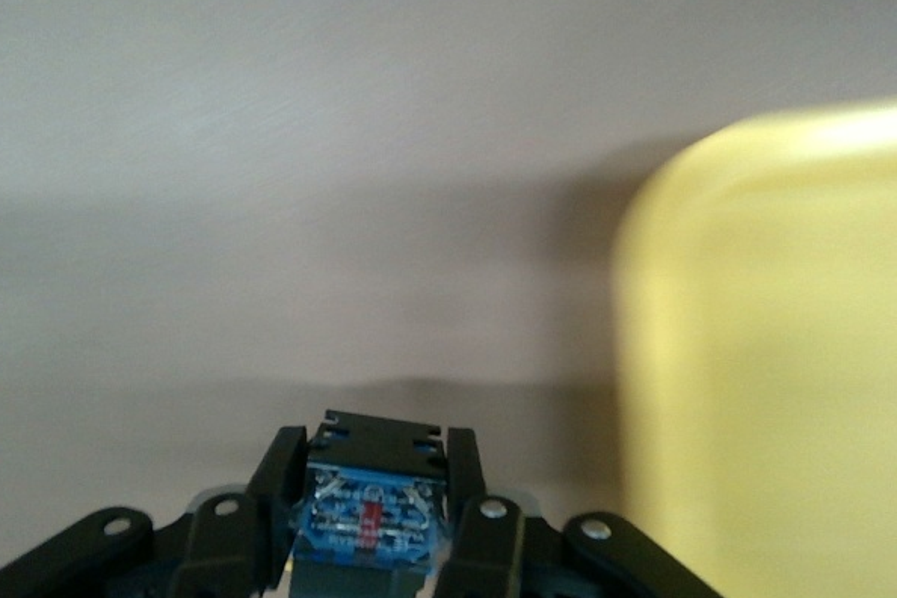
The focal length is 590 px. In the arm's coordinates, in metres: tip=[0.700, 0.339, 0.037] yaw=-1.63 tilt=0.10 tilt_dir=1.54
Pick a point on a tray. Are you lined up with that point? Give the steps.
Tray: pixel (776, 337)
Going straight down, the gripper lands at: (379, 461)
Gap right in the picture ≈ 0.125 m
Gap up in the picture ≈ 0.026 m
Picture right, in the arm's axes = (cos(yaw), sin(yaw)) = (cos(-1.63), sin(-1.63)) = (-0.059, -0.998)
Picture up, in the arm's axes = (-sin(yaw), cos(yaw)) = (0.998, -0.059)
Move = gap right × picture right + gap up × picture up = 0.125 × (-0.059, -0.998) + 0.026 × (0.998, -0.059) = (0.019, -0.126) m
New position = tip + move = (0.700, 0.339) + (0.019, -0.126) = (0.719, 0.213) m
Distance to move = √(0.019² + (-0.126)²) = 0.127 m
Lined up (within 0.02 m)? 0.127 ≥ 0.02, so no
